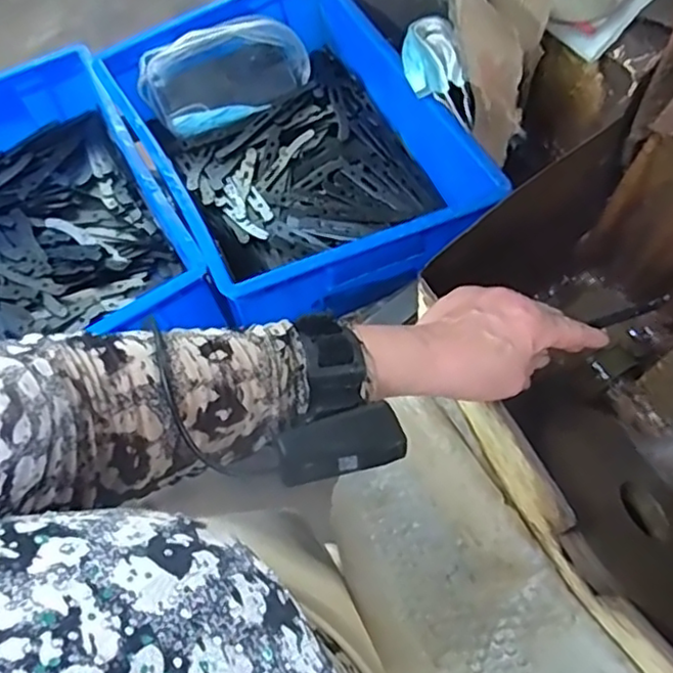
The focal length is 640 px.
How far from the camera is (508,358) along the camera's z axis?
1.339ft

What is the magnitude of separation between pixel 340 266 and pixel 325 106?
1.002 feet

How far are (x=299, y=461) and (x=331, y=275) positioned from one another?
29.6cm

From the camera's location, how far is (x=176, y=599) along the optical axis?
194 millimetres

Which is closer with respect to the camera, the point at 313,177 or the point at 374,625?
the point at 374,625

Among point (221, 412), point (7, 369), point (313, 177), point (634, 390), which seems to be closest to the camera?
point (7, 369)

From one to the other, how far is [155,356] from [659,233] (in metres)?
0.46

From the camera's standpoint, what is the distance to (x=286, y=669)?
0.20m

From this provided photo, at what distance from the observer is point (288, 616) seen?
0.22m

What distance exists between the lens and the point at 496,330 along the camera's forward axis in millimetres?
413

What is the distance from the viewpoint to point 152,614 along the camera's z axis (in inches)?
7.40

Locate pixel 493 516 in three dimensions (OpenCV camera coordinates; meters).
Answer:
(0.127, 0.145, 0.521)

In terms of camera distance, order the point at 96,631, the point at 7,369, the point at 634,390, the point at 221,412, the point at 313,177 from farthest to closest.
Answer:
1. the point at 313,177
2. the point at 634,390
3. the point at 221,412
4. the point at 7,369
5. the point at 96,631

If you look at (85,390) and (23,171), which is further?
(23,171)

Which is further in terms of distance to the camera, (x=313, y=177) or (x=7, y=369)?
(x=313, y=177)

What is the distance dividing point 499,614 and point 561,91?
476mm

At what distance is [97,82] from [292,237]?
1.023 feet

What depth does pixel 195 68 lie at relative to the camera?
799 mm

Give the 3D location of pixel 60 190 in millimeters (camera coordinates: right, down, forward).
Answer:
(-343, -181, 797)

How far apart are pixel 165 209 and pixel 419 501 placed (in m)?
0.38

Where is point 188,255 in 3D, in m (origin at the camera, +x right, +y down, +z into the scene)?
(-0.144, -0.079, 0.623)

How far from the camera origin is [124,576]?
194 mm

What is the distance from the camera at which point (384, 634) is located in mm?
582
